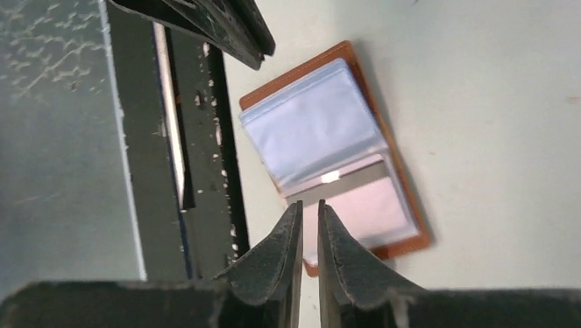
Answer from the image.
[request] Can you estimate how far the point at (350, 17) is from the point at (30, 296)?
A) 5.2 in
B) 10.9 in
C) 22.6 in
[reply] B
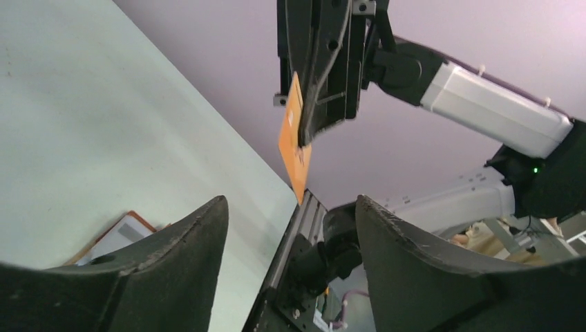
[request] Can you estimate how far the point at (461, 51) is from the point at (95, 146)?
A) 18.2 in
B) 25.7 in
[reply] B
